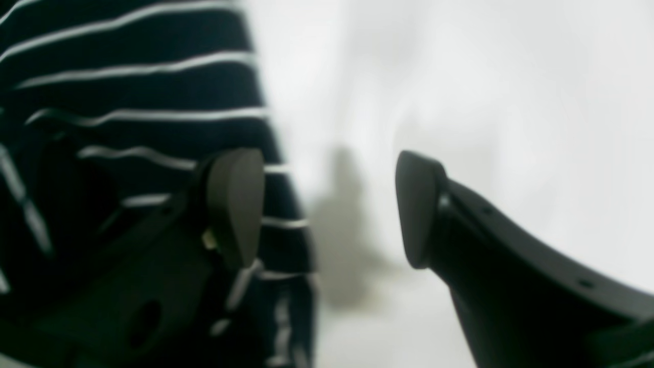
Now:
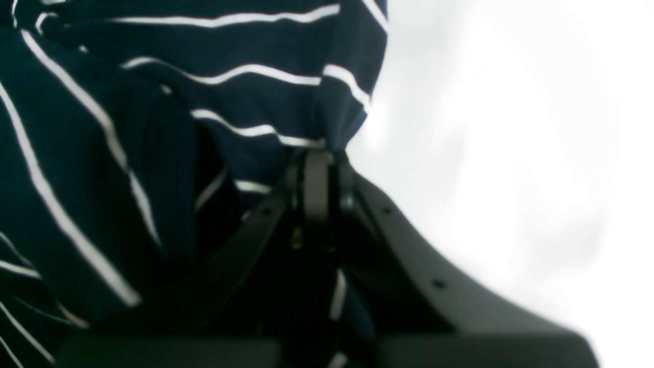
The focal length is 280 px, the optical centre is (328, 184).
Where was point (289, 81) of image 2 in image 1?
[177, 120]
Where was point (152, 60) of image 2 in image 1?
[51, 109]
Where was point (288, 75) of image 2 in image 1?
[176, 115]
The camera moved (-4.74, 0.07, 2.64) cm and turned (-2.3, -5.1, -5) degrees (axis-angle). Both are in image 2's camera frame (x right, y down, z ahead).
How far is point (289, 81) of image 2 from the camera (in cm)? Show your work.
In image 1: (177, 120)
Lens distortion: small
Corrected for the turn = (177, 120) rotated by (2.3, 5.1, 5) degrees = (213, 99)
Parallax in x = 213 - 289 = -76 px
Pixels from centre = 213 - 328 = -115 px
Depth = (focal length * move right - pixels from centre * move ahead) / parallax = (280 * (-4.74) - (-115) * 2.64) / (-76) = (-1327.2 - (-303.6)) / (-76) = -1023.6 / (-76) = 13.5 cm
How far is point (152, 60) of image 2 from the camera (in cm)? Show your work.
In image 1: (51, 109)
Lens distortion: small
Corrected for the turn = (51, 109) rotated by (2.3, 5.1, 5) degrees = (101, 82)
Parallax in x = 101 - 152 = -51 px
Pixels from centre = 101 - 328 = -227 px
Depth = (focal length * move right - pixels from centre * move ahead) / parallax = (280 * (-4.74) - (-227) * 2.64) / (-51) = (-1327.2 - (-599.28)) / (-51) = -727.92 / (-51) = 14.3 cm
